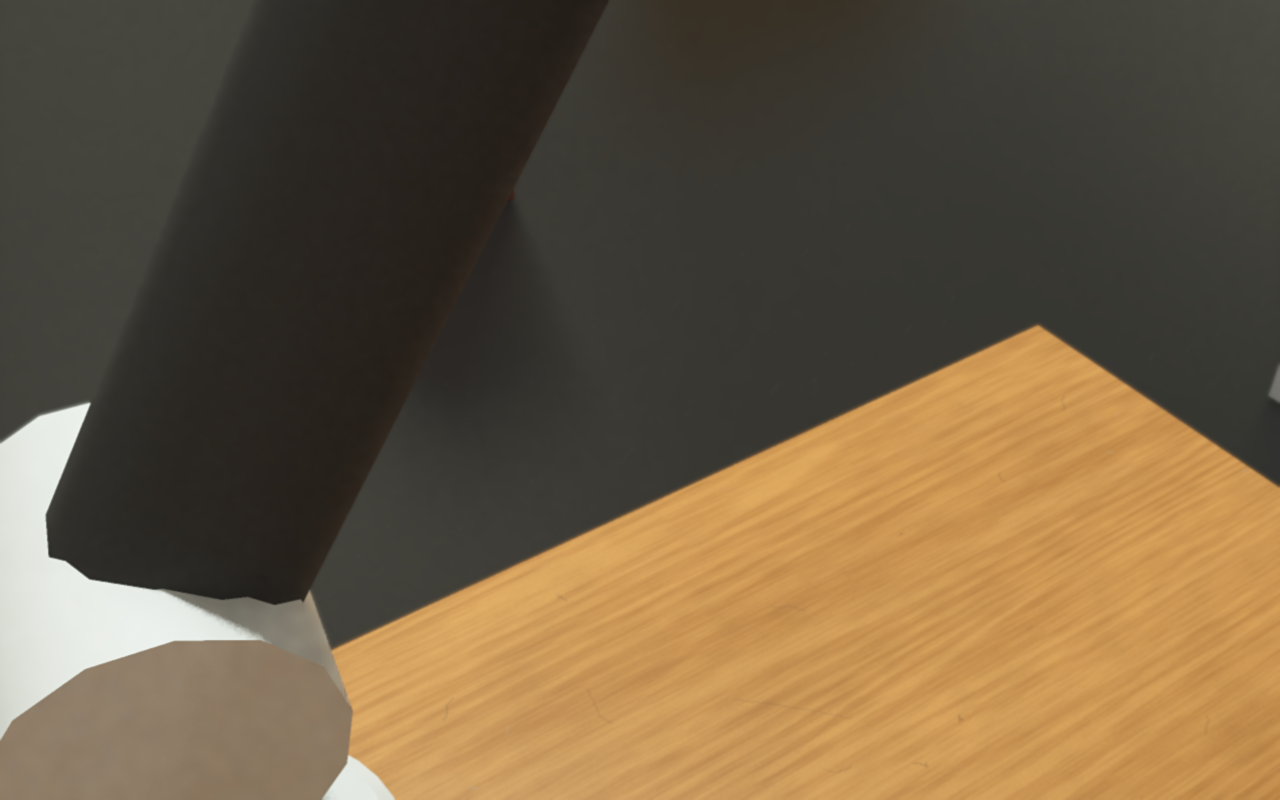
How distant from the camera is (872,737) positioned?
1.292 feet

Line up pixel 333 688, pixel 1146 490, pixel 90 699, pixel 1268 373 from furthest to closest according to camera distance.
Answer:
1. pixel 1268 373
2. pixel 1146 490
3. pixel 333 688
4. pixel 90 699

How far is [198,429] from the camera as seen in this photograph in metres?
0.228

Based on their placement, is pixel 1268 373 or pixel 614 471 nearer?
pixel 614 471

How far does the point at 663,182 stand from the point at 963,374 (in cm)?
184.7

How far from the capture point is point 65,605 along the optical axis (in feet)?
0.781

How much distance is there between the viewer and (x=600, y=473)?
1787 millimetres

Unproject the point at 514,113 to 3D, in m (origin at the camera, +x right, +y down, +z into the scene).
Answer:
(-0.019, -0.043, 0.213)

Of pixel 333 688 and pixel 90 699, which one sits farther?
pixel 333 688

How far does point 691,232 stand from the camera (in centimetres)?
221.4

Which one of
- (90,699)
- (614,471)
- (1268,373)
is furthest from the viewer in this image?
(1268,373)

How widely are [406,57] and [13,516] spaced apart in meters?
0.121

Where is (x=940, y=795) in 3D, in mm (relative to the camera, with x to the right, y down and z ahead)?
(79, 105, 379)

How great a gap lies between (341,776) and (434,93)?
7.77 inches

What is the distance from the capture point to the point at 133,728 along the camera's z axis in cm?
23.9

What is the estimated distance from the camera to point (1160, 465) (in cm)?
47.9

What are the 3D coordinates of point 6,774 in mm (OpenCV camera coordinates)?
(-103, 61, 233)

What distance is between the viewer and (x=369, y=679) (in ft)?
1.349

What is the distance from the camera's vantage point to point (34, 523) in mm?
255

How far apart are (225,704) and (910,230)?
2.052 m

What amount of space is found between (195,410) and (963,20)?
9.067 ft

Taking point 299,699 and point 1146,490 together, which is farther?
point 1146,490

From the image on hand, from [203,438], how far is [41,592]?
1.74 inches
